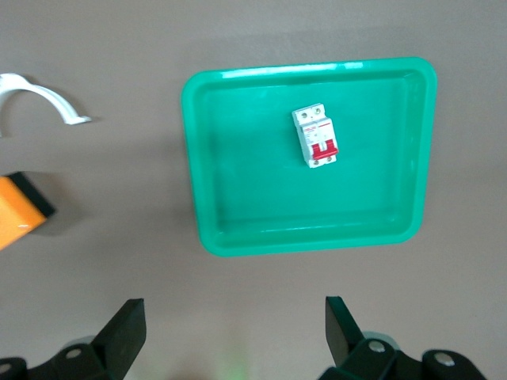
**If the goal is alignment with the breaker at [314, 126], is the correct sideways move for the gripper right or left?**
right

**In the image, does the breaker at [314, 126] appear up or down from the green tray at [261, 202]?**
up

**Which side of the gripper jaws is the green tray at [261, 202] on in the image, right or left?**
right

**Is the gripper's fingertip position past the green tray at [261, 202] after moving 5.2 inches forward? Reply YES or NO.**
NO

